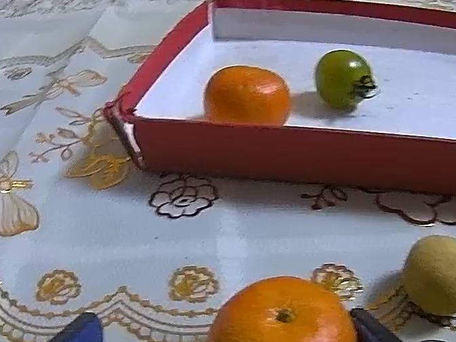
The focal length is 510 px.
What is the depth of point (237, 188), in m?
0.23
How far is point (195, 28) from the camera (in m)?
0.34
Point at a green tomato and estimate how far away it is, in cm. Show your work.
Pixel: (342, 73)
Edge pixels: (326, 53), (358, 102)
Apparent size = √((358 − 326)² + (102 − 53)²) = 59 px
Actual size ≈ 3.3 cm
Distance from the camera = focal length × actual size ÷ apparent size = 510 × 3.3 ÷ 59 = 28.5 cm
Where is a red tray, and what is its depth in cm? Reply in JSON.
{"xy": [450, 121], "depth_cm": 27.2}
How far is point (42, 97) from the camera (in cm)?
32.3
